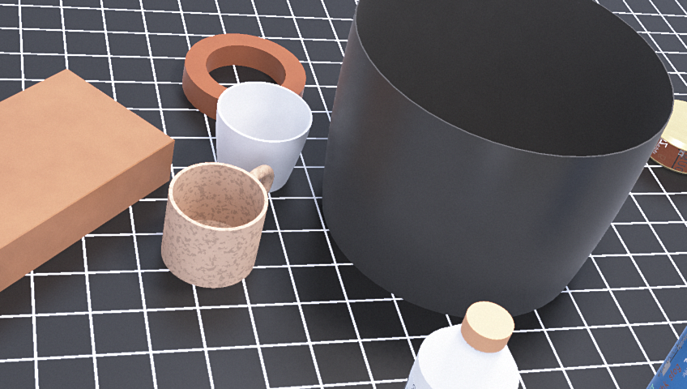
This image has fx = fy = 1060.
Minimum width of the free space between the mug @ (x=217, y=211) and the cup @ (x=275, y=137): 9 millimetres
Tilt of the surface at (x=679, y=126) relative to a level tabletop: 0°
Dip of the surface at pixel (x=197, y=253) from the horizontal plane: 90°
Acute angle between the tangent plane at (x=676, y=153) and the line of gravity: 0°
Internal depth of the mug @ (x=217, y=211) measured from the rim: 60 millimetres
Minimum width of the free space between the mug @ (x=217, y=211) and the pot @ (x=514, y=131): 44 millimetres
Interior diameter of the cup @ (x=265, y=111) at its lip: 77 millimetres
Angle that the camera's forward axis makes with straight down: 49°
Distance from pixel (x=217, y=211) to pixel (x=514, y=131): 308 millimetres
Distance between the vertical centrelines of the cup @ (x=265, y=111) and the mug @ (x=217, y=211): 113 millimetres
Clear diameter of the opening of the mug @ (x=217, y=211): 70 millimetres
